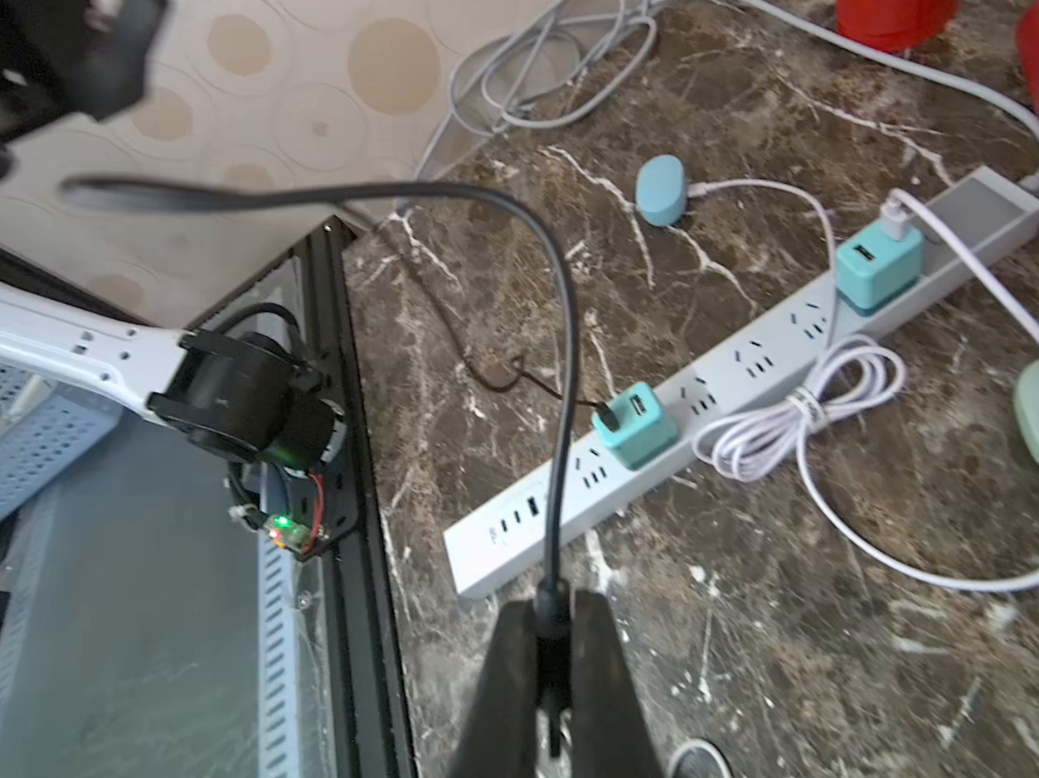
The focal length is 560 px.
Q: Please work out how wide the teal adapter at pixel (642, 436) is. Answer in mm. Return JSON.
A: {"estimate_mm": 38}
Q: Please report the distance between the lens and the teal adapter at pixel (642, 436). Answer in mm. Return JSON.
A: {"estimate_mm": 327}
